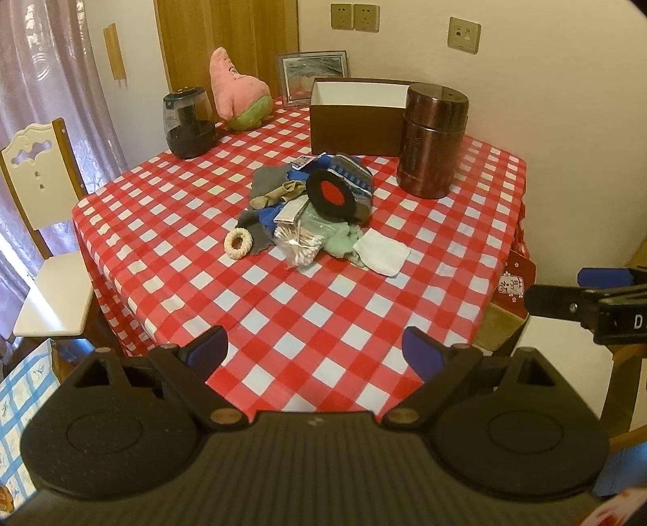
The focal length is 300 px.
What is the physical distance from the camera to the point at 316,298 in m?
0.383

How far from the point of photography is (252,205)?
488 millimetres

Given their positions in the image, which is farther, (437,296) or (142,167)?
(142,167)

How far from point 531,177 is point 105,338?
1471 millimetres

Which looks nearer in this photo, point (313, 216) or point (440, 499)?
point (440, 499)

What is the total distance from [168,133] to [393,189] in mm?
529

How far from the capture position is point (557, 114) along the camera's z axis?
521 mm

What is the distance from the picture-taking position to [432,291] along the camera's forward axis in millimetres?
380

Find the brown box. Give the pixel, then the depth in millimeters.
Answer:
(356, 121), 576 millimeters

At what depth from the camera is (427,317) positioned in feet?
1.160

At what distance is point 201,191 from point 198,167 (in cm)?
11.0

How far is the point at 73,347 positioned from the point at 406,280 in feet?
3.469

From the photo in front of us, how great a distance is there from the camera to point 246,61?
0.758m

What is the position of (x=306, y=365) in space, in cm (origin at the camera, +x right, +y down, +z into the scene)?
(-1.1, 12.0, 31.6)

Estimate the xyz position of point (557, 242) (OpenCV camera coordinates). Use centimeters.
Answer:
(75.0, -4.3, 71.8)

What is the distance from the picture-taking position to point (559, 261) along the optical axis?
29.13 inches

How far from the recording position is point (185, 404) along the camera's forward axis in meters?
0.062

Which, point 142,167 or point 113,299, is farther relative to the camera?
point 113,299
